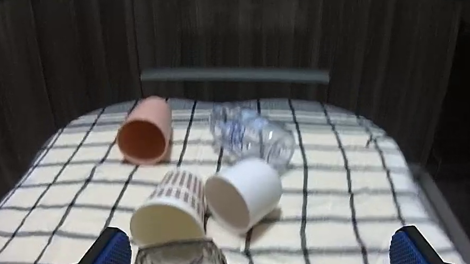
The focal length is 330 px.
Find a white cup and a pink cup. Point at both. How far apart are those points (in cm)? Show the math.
White cup: pixel (245, 195), depth ≈ 31.8 cm
Pink cup: pixel (144, 135), depth ≈ 47.1 cm
Offset in the image plane ≈ 17.1 cm
Depth offset = 47.1 − 31.8 = 15.3 cm
Total distance = √(offset in the image plane² + depth offset²) = √(17.1² + 15.3²) = 22.9 cm
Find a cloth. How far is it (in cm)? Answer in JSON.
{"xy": [335, 251], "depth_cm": 32.5}
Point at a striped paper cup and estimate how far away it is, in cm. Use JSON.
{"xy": [170, 216], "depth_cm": 28.7}
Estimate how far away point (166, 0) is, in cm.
86.5
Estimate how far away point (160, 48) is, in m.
0.940
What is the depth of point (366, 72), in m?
0.978
